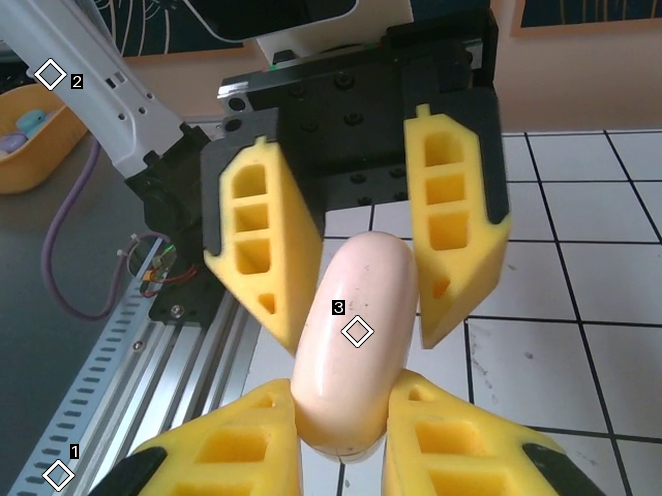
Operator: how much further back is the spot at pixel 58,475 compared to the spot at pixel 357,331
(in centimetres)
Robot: Around 25.8 cm deeper.
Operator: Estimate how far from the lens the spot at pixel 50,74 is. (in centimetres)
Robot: It's 31.9 cm away.
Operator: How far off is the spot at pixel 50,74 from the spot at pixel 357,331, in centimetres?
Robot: It's about 36.4 cm.
